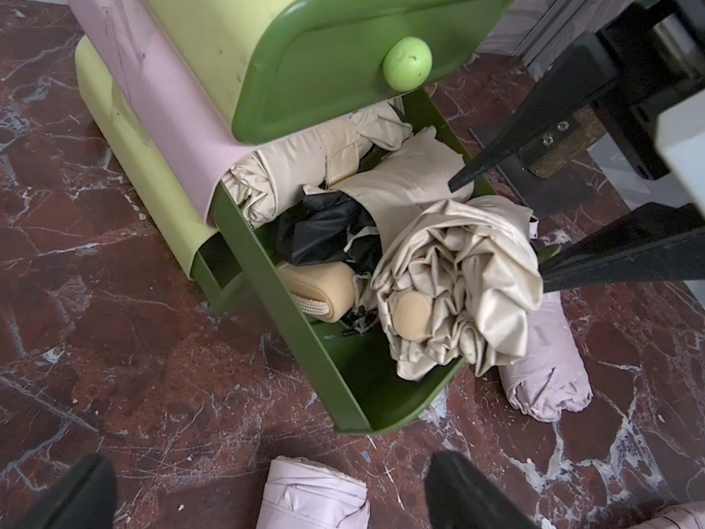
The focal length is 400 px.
Question: Is pixel (507, 98) more than 100 centimeters from where the picture was taken? Yes or no?
Answer: no

Question: How far back from the lens is pixel (553, 461)?
Answer: ~39 centimeters

Question: How much distance lies between pixel (692, 271) and pixel (507, 98), point to point?
Answer: ~55 centimeters

Question: How far away does pixel (348, 446) sit from the point where this was shot?
Answer: ~31 centimeters

